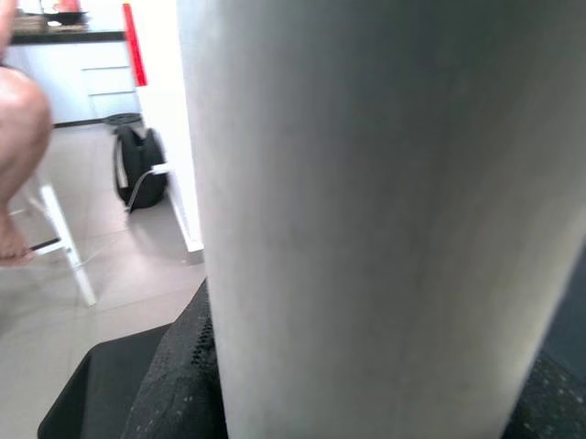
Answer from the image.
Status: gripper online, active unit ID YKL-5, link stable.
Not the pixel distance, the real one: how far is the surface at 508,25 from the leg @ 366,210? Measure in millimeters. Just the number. 25
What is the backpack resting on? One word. Floor
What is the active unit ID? It is YKL-5.
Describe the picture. A large, smooth grey object fills much of the view up close, with a bright room behind it where someone sits barefoot near a backpack and white cabinets.
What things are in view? A large grey cylinder-like object, a black backpack, a person's bare leg, a white-legged stool, white cabinets and a tiled floor.
